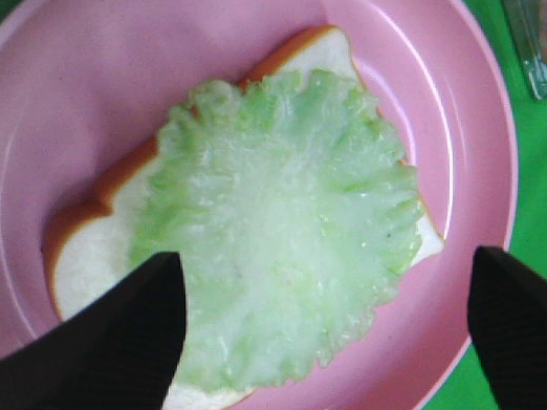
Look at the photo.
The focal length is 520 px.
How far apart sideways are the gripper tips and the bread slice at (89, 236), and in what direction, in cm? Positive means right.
-7.3
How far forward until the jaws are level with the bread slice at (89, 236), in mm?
41
